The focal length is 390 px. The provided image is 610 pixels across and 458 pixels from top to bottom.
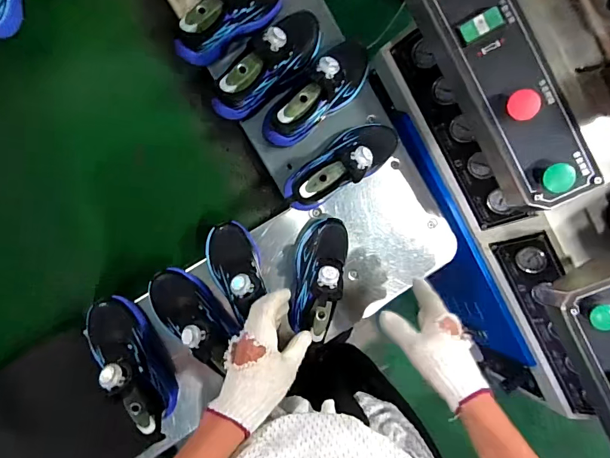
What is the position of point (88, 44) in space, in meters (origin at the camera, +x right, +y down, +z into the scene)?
(-0.383, -0.326, 0.671)

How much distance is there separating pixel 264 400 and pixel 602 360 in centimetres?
52.5

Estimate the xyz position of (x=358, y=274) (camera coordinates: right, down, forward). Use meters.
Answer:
(0.096, 0.081, 0.699)

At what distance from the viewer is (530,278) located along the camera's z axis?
787mm

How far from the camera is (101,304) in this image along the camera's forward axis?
590 mm

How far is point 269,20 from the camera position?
2.110 ft

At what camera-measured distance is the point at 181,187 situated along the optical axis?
70.7cm

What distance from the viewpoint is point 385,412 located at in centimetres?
51.2

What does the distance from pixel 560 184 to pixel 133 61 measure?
0.710 meters

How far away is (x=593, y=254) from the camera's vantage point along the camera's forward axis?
75.4 centimetres

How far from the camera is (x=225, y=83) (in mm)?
562

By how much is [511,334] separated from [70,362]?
0.880 metres

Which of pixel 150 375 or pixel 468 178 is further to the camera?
pixel 468 178

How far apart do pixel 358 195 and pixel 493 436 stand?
402 mm

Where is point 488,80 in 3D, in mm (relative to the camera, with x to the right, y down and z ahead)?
(262, -213, 557)

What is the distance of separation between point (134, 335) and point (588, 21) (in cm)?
78.5

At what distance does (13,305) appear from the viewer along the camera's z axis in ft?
2.562

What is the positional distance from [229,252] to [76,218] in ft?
0.955

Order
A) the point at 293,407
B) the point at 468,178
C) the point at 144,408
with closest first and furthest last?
the point at 293,407 → the point at 144,408 → the point at 468,178

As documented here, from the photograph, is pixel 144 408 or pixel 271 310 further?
pixel 144 408

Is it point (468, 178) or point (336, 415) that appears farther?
point (468, 178)

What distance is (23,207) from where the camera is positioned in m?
0.811

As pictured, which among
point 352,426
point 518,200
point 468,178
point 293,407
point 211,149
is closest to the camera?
point 352,426
